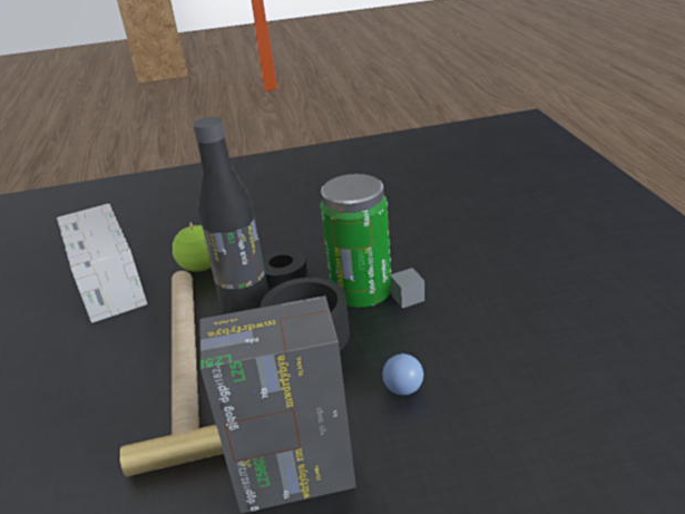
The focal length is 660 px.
Q1. Tell me how far into the scene the box near 101,262 sits, measured from the camera. Measure in centimetres. Leave out the unit.
A1. 77.4

Q2. From where the camera sits, does the block near 407,288 lie nearer than the ball near 402,375? Reply YES or NO.
A2. NO

Q3. I want to know how far the spot at pixel 187,396 is from the camera. Measure in centimetres. Leave out the unit.
A3. 64.4

Q4. Report the depth value at the spot at pixel 385,252. Measure in centimetres. Leave out the unit.
A4. 75.3

Q5. Tell me the distance from the viewpoint to the spot at pixel 314,339. Measure in centimetres. Leave out the unit.
A5. 48.0

